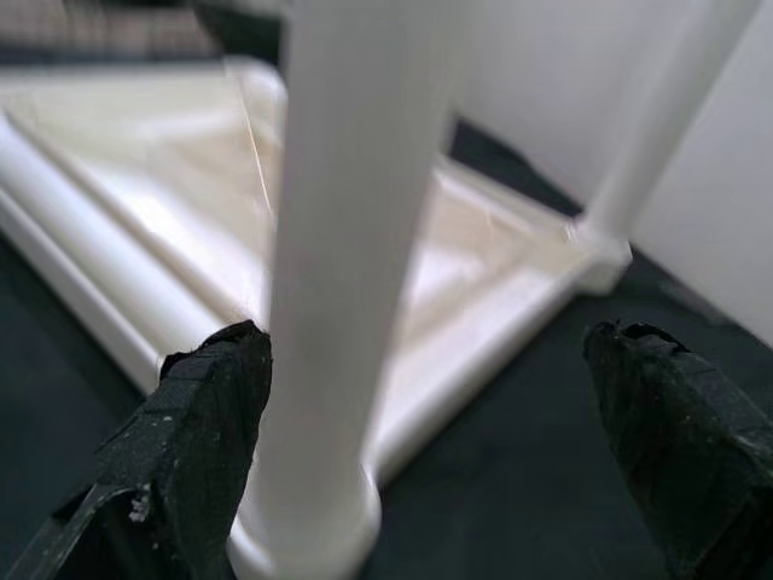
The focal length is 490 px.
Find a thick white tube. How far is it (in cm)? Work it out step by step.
Pixel: (674, 97)
Edge pixels: (641, 100), (689, 126)
Size in pixels = √((689 − 641)² + (126 − 100)²) = 55 px
True size ≈ 3.9 cm
Depth = focal length × true size / size in pixels = 490 × 3.9 / 55 = 34.7 cm
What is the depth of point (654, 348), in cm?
8.5
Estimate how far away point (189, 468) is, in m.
0.066
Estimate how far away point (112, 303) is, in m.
0.256
